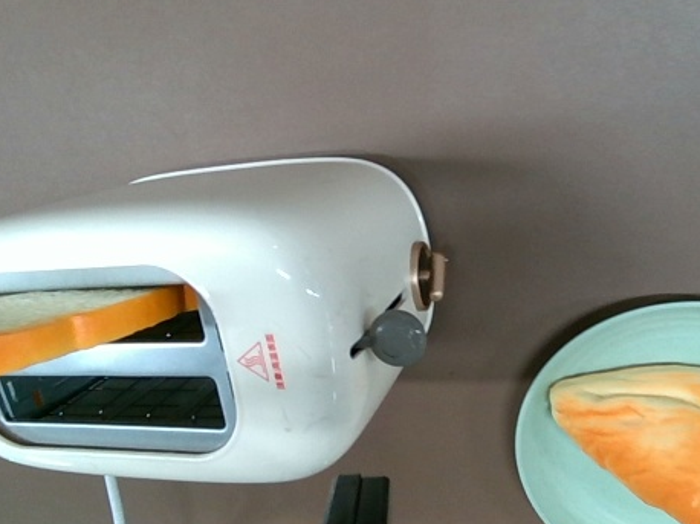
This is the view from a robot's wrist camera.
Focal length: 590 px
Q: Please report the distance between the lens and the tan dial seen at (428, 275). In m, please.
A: Roughly 0.327 m
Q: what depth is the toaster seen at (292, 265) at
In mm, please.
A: Roughly 228 mm
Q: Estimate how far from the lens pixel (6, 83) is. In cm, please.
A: Roughly 44.4 cm
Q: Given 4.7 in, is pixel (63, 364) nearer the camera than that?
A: No
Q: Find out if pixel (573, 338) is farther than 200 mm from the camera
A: Yes
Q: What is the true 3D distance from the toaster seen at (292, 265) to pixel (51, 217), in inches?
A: Roughly 4.6 in
